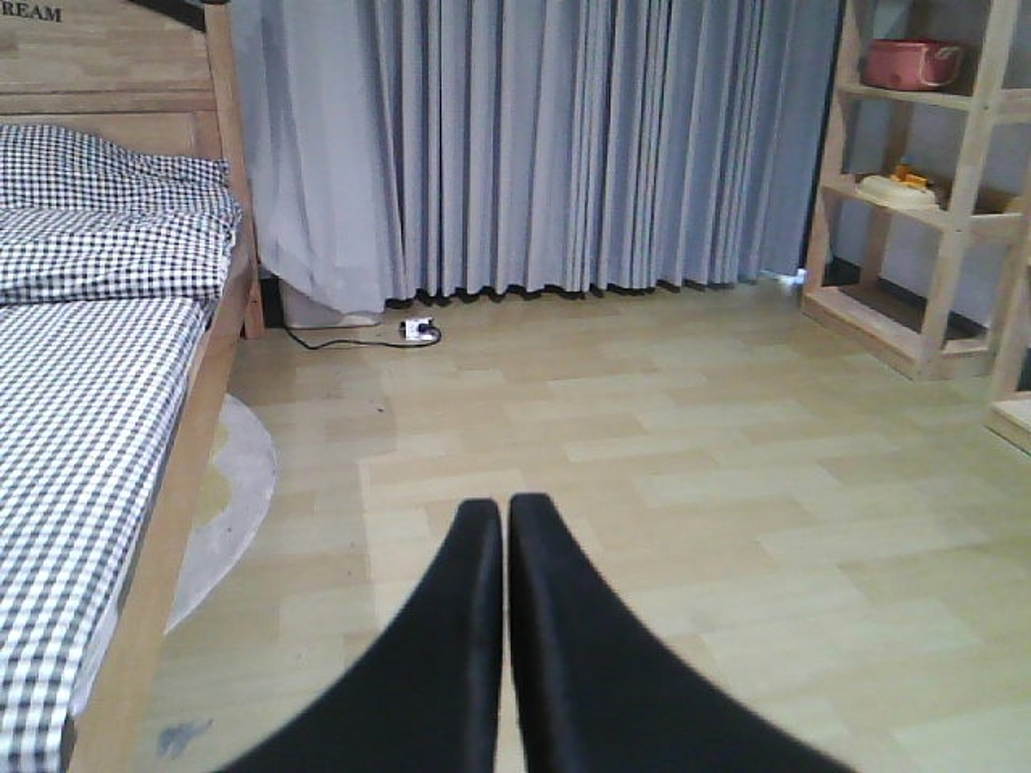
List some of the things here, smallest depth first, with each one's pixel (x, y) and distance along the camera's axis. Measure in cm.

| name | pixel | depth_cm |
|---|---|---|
| checkered mattress | [92, 392] | 117.7 |
| checkered pillow | [45, 255] | 155.8 |
| round rug | [239, 482] | 182.6 |
| checkered pillow | [41, 166] | 209.6 |
| wooden shelf | [967, 102] | 212.2 |
| wooden shelf | [1001, 227] | 221.0 |
| wooden bed | [149, 76] | 229.7 |
| red box | [910, 63] | 234.6 |
| wooden shelf | [893, 342] | 251.6 |
| white power strip | [413, 329] | 270.0 |
| gray curtain | [398, 148] | 272.1 |

